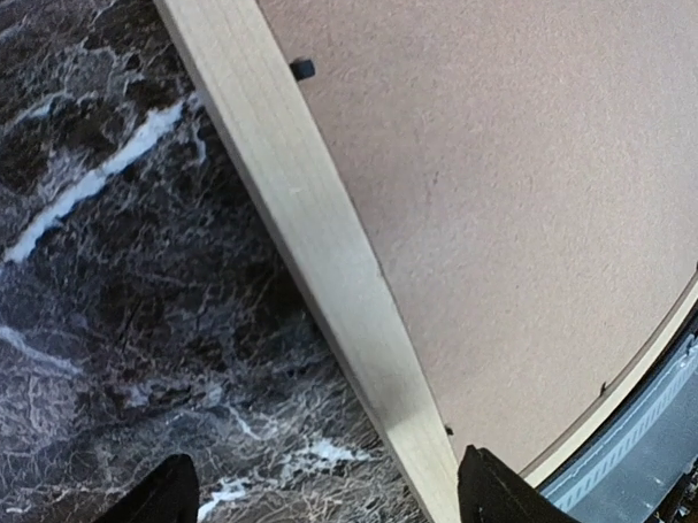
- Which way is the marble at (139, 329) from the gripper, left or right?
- I'd say left.
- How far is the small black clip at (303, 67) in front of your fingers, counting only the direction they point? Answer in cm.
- About 3.8 centimetres, forward only.
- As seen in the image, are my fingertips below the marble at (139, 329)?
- Yes.
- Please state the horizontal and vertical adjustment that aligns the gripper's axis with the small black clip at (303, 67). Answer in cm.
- Go 0.7 centimetres left and 9.6 centimetres up.
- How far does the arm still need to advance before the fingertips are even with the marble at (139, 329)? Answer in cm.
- About 2.7 centimetres along the axis.
